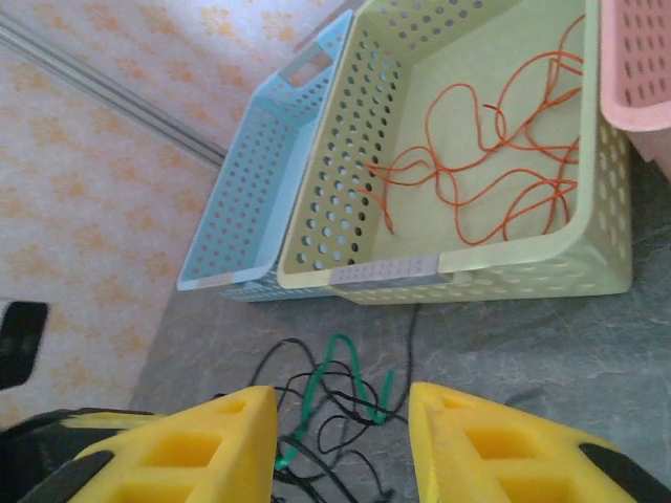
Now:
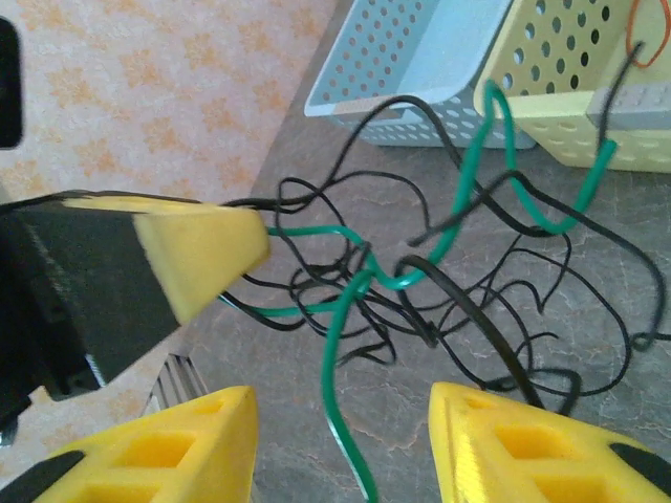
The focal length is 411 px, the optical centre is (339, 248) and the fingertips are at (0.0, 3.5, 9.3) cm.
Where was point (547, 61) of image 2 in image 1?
[329, 239]
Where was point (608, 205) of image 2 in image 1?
[391, 331]
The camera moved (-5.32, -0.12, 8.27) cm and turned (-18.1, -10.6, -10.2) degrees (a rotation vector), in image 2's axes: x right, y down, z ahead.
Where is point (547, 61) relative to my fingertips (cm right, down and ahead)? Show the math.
In image 1: (329, 239)
Lens distortion: small
Without the rotation = (329, 239) rotated by (18.1, 10.6, 10.2) degrees = (422, 108)
Disparity in x = 422 - 547 = -125 px
Pixels from centre = 422 - 339 = 83 px
Depth = (focal length * move right - pixels from centre * move ahead) / disparity = (411 * (-5.32) - 83 * 8.27) / (-125) = (-2186.52 - 686.41) / (-125) = -2872.93 / (-125) = 23.0 cm
Right of the camera ≈ 11.8 cm
Down from the camera ≈ -10.6 cm
Offset = (right, down, depth) - fingertips = (11.8, -10.6, 23.0) - (0.0, 3.5, 9.3) = (11.8, -14.1, 13.7) cm
Is that point where the fingertips would close? no
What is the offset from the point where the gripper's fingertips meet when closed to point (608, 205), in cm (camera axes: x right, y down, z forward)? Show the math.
In image 1: (391, 331)
Lens distortion: small
Without the rotation = (391, 331) rotated by (18.1, 10.6, 10.2) degrees = (465, 216)
Disparity in x = 465 - 608 = -143 px
Pixels from centre = 465 - 339 = 126 px
Depth = (focal length * move right - pixels from centre * move ahead) / disparity = (411 * (-5.32) - 126 * 8.27) / (-143) = (-2186.52 - 1042.02) / (-143) = -3228.54 / (-143) = 22.6 cm
Right of the camera ≈ 15.0 cm
Down from the camera ≈ -2.3 cm
Offset = (right, down, depth) - fingertips = (15.0, -2.3, 22.6) - (0.0, 3.5, 9.3) = (15.0, -5.8, 13.3) cm
Is that point where the fingertips would close? no
